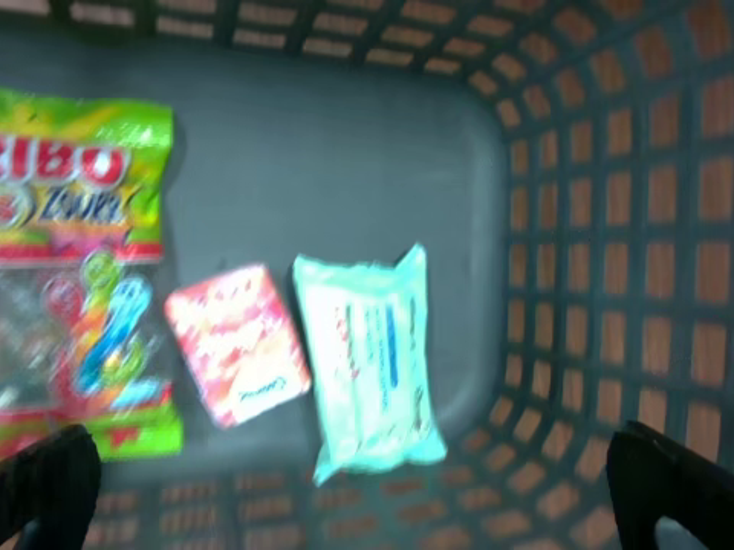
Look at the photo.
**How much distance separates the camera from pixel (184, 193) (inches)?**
10.4

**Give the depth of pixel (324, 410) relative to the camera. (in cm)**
26.8

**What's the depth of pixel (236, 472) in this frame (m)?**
0.265

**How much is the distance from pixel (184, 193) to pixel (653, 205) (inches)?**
9.2

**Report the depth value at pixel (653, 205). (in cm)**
23.1

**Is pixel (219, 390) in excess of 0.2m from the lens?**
Yes

